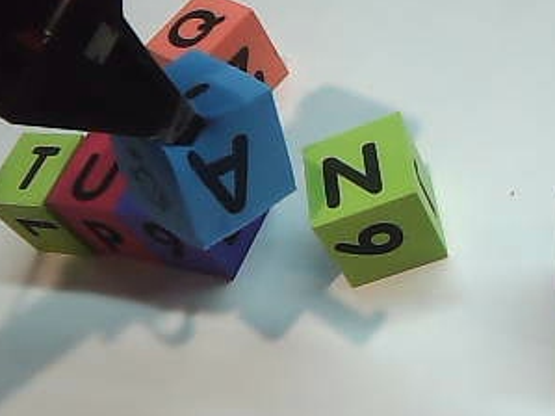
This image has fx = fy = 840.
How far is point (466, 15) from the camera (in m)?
0.48
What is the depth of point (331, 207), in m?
0.37
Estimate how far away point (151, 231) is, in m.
0.44
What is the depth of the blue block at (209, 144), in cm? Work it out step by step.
True size ≈ 7.0 cm
Opposite edges: (140, 200), (271, 96)
Size in pixels = √((271 − 140)² + (200 − 96)²) = 167 px
Distance from the camera = focal length × true size / size in pixels = 840 × 7.0 / 167 = 35.2 cm
